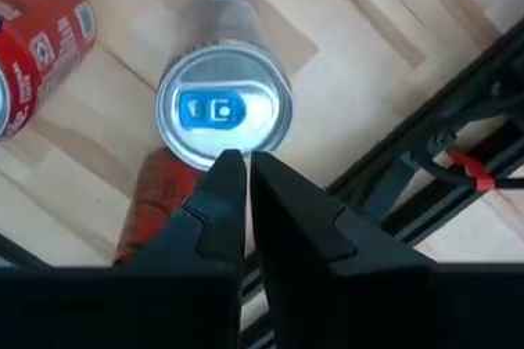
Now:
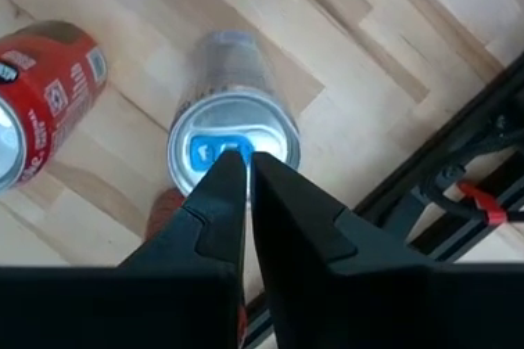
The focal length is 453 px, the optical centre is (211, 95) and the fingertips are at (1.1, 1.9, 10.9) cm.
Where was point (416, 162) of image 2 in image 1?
[408, 128]
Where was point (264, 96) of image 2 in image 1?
[257, 51]
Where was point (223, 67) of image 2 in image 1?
[216, 22]
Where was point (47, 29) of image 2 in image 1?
out of view
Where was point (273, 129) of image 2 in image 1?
[266, 87]
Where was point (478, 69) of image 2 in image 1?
[476, 35]
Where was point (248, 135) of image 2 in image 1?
[240, 91]
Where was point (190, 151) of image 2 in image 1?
[179, 107]
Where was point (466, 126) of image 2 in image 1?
[460, 93]
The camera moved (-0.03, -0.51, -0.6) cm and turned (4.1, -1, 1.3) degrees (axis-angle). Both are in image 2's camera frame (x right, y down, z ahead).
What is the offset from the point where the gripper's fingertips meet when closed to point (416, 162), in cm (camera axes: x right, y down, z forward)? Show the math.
Same point in image 1: (408, 128)
Lens distortion: small
With the camera's turn undone = (408, 128) rotated by (-4.1, 1, -1.3) degrees = (420, 157)
Shift in y = 157 − 162 = -5 px, too small to triangulate
Depth by eye ≈ 31.3 cm
Right of the camera ≈ 14.3 cm
Down from the camera ≈ 4.7 cm
Offset = (right, down, depth) − fingertips = (14.3, 4.7, 31.3) − (1.1, 1.9, 10.9) = (13.2, 2.8, 20.4) cm
If I closed now, would that point be between the fingertips? no
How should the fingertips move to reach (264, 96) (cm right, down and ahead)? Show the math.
Same point in image 1: (257, 51)
Lens distortion: small
With the camera's turn undone = (257, 51) rotated by (-4.1, 1, -1.3) degrees = (264, 82)
Shift in y = 82 − 96 = -14 px
Pixels from centre = 82 − 95 = -13 px
Depth = (focal length × move down − pixels from centre × move ahead) / shift = (453 × (-0.51) − (-13) × (-0.6)) / (-14) = (-231.03 − 7.8) / (-14) = -238.83 / (-14) = 17.1 cm
Right of the camera = (x − centre x) × depth / focal length = (264 − 211) × 17.1 / 453 = 2.0 cm
Down from the camera = (y − centre y) × depth / focal length = (96 − 95) × 17.1 / 453 = 0.0 cm
Offset = (right, down, depth) − fingertips = (2.0, 0.0, 17.1) − (1.1, 1.9, 10.9) = (0.9, -1.9, 6.2) cm
If I closed now, would that point be between the fingertips? no
